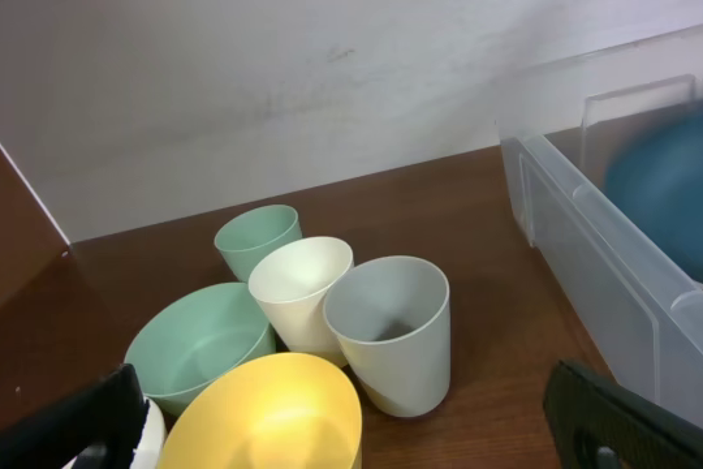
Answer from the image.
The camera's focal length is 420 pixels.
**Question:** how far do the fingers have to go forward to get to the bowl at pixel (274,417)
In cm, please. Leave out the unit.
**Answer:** 13.5

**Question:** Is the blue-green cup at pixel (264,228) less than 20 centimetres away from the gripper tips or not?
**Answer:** No.

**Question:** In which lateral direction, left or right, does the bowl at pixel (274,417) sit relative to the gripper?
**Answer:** left

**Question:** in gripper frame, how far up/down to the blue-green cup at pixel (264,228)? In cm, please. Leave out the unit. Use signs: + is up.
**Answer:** -10.3

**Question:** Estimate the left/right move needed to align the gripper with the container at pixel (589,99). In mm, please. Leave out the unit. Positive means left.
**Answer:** -232

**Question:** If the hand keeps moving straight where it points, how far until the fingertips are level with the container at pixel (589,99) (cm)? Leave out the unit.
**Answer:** 35.3

